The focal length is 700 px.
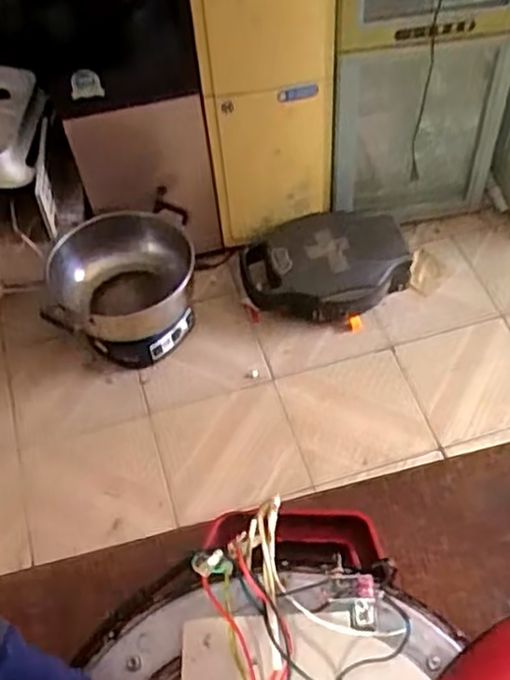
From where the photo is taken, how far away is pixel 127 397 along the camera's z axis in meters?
1.739

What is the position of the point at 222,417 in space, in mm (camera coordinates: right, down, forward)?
(-76, 188, 1667)

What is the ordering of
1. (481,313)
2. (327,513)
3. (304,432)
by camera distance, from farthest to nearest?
(481,313) → (304,432) → (327,513)

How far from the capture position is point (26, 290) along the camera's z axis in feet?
6.270

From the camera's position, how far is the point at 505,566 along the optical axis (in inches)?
21.50

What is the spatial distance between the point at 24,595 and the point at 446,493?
14.46 inches

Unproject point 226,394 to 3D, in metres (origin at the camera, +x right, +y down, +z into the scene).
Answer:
(-0.067, 0.136, 1.692)

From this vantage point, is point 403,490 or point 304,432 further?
point 304,432

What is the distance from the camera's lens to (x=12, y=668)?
36.5cm

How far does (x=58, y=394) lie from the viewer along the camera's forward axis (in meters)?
1.759

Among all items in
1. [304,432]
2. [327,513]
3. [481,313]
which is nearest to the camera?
[327,513]

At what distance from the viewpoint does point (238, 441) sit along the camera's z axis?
64.51 inches

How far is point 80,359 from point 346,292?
0.688 metres

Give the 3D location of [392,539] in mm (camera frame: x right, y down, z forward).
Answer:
(116, 169, 567)

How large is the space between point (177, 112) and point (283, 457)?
32.23 inches

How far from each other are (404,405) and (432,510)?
3.428 ft

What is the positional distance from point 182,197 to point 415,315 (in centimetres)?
67.3

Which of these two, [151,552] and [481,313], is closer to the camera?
[151,552]

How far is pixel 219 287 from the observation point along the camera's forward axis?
189.0 centimetres

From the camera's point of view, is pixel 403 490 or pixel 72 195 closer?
pixel 403 490

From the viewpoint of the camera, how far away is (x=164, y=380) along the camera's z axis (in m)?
1.743

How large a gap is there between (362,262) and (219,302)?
0.382 meters

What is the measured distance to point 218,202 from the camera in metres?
1.887
